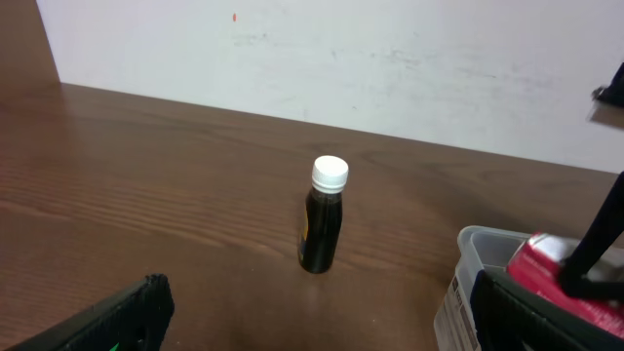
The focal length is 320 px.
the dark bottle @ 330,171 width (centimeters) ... 3.2
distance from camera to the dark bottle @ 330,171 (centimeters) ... 25.9
